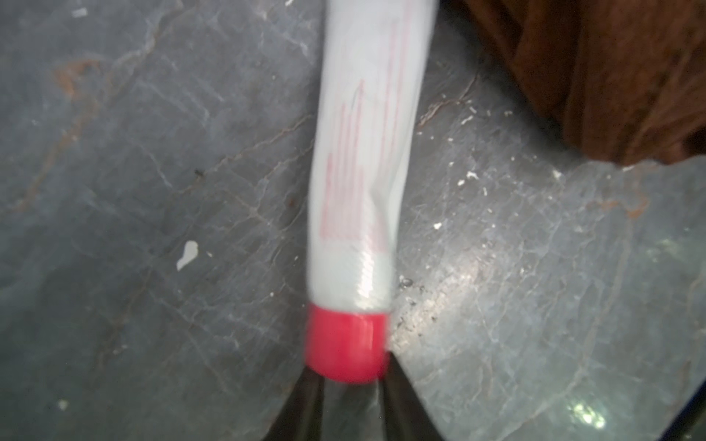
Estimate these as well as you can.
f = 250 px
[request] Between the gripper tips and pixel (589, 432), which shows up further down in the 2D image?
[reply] In the 2D image, pixel (589, 432) appears further down.
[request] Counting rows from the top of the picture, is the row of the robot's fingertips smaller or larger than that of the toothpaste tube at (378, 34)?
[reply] The row number is larger for the robot's fingertips.
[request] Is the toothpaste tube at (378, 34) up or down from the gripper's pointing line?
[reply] For pointing at the toothpaste tube at (378, 34), the required vertical shift in the end effector's frame is up.
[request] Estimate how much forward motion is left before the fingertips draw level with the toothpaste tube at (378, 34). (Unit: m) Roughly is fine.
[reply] For the fingertips to be even with the toothpaste tube at (378, 34), the arm must advance 0.04m.
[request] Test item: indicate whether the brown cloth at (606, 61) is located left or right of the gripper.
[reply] The brown cloth at (606, 61) is positioned to the gripper's right.
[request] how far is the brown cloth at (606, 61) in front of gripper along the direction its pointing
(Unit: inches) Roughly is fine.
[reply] The gripper's remaining advance to be level with the brown cloth at (606, 61) is 1in.
